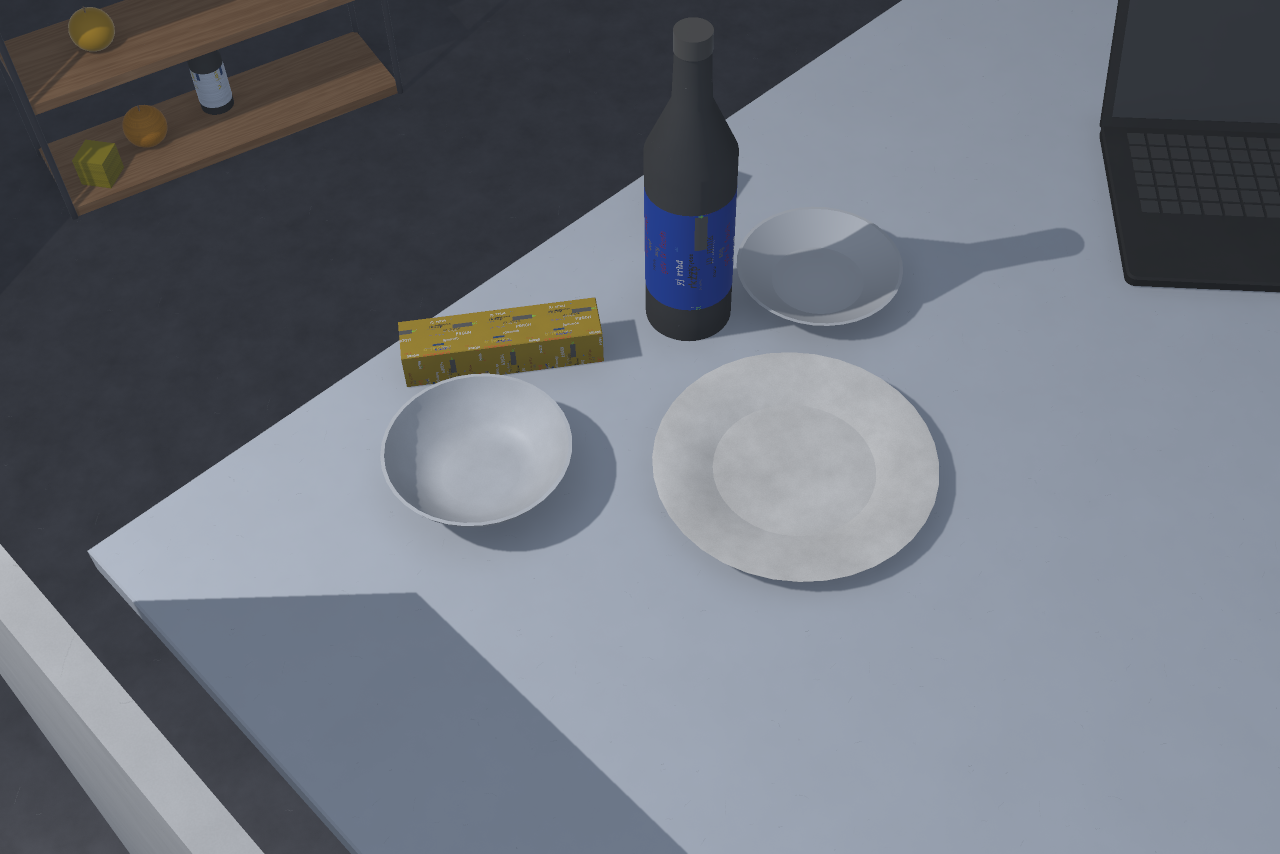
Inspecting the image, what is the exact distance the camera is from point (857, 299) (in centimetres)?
132.3

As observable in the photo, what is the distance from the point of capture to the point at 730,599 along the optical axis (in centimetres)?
113.6

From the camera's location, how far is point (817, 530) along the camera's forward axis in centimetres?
117.0

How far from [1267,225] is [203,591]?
38.97 inches

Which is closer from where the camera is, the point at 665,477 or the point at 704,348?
the point at 665,477

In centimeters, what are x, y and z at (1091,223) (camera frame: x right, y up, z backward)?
(42.1, 19.0, -138.4)

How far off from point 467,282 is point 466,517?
1139 mm

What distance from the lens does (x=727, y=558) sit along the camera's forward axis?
1.142 m

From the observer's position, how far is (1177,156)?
4.660 feet

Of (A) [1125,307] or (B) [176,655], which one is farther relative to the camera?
(A) [1125,307]

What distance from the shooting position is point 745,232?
1383mm

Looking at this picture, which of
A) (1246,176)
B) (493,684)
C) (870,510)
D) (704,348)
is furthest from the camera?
(1246,176)

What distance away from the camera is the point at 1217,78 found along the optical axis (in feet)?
4.671

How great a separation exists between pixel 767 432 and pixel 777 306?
0.442 ft

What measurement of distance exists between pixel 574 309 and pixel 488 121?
4.298 feet

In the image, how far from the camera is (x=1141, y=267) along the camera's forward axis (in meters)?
1.332

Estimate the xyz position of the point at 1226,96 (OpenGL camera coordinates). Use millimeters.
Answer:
(566, 319, -1430)
